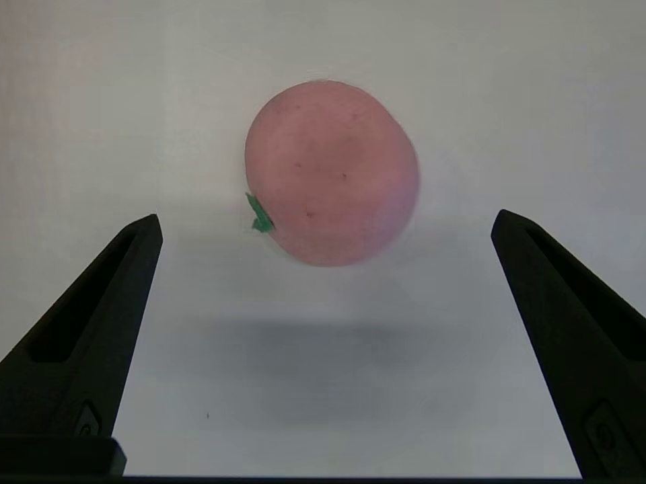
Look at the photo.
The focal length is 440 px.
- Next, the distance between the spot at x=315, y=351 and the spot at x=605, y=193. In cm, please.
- about 15.2 centimetres
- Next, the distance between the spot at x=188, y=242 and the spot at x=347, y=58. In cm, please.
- about 10.4 centimetres
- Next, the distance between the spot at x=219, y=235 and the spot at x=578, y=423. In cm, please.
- about 13.9 centimetres
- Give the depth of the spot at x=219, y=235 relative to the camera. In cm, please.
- about 18.3 centimetres
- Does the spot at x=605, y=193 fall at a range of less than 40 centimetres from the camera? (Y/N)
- Y
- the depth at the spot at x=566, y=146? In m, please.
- about 0.207 metres
